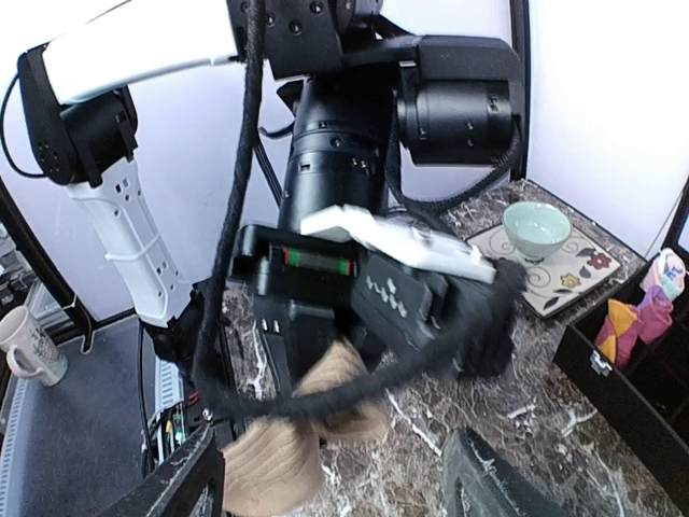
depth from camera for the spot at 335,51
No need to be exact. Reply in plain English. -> It's roughly 6 inches from the lens.
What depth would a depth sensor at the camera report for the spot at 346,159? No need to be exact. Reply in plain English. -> About 7 inches from the camera.
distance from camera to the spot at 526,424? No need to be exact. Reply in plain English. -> About 14 inches from the camera.
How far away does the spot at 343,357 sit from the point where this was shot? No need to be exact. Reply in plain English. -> Depth: 6 inches.
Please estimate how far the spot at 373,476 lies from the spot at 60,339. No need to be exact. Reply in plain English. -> Roughly 27 inches.
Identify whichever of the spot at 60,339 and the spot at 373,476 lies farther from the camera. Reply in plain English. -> The spot at 60,339, by depth.
